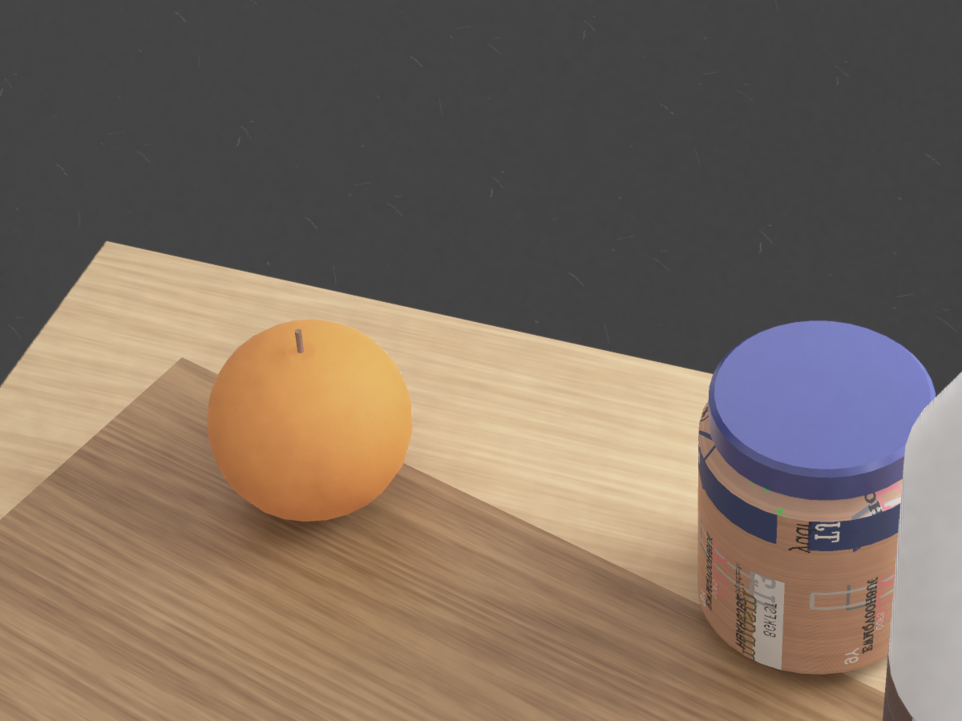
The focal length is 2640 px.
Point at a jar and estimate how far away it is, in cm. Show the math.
Location: (806, 493)
Edges: (770, 666), (833, 321)
Span in the image = √((833 − 770)² + (666 − 321)²) = 351 px
Physical span ≈ 12.6 cm
Depth = focal length × physical span ÷ span in the image = 2640 × 12.6 ÷ 351 = 94.8 cm
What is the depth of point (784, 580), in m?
0.92
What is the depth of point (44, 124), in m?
2.69
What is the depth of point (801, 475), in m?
0.89
